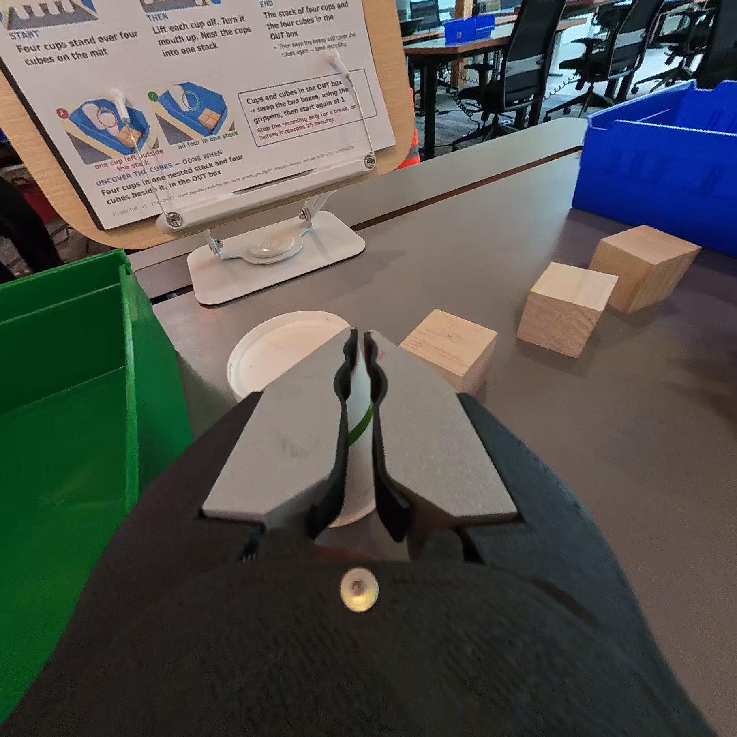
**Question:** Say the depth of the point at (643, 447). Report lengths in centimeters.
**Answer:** 21.7 centimeters or so.

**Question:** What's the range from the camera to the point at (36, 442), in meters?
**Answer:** 0.267 meters or so.

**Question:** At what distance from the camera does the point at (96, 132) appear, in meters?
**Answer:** Approximately 0.241 meters.

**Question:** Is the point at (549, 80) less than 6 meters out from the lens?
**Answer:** yes

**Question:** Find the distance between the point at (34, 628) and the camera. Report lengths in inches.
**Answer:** Depth: 7.1 inches.

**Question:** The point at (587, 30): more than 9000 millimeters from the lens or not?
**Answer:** no

